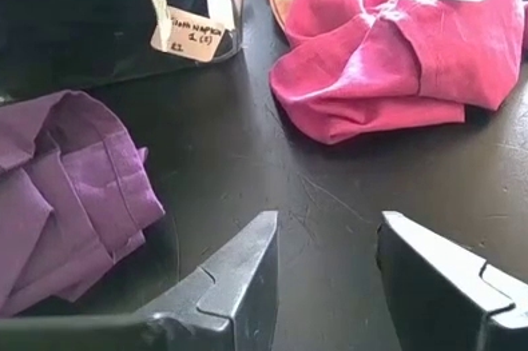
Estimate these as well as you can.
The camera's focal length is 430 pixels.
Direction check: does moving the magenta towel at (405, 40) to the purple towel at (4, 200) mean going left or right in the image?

left

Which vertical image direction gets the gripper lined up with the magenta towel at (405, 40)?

up

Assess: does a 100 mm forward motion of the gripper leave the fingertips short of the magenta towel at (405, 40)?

yes

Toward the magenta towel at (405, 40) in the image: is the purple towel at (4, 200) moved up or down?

up

